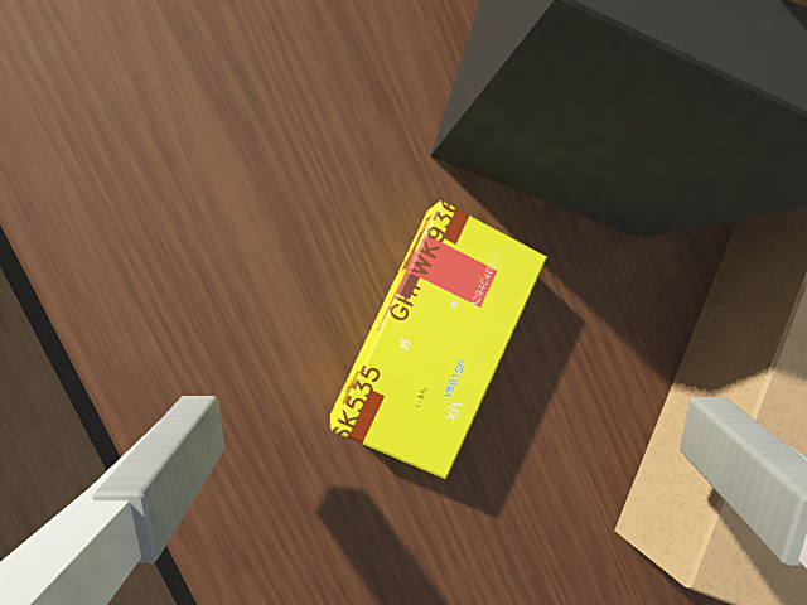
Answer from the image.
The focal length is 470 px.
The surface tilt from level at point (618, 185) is 90 deg.
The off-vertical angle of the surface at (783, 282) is 0 deg.
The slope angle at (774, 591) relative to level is 0 deg.
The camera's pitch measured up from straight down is 10 deg.
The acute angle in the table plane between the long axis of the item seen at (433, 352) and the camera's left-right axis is 64 deg.
